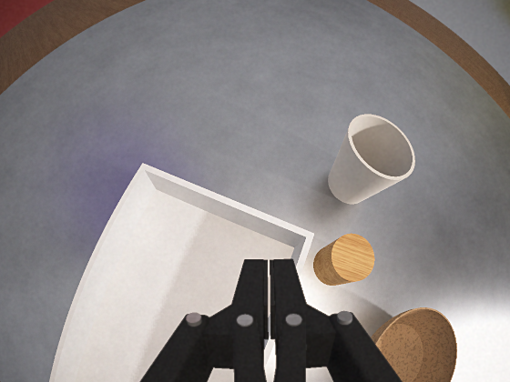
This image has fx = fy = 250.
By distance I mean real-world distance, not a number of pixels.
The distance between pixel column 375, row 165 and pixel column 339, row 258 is 4.7 in.
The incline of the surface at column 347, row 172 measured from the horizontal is 82°.
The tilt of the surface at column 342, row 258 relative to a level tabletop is 0°.
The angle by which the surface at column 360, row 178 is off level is 82°.
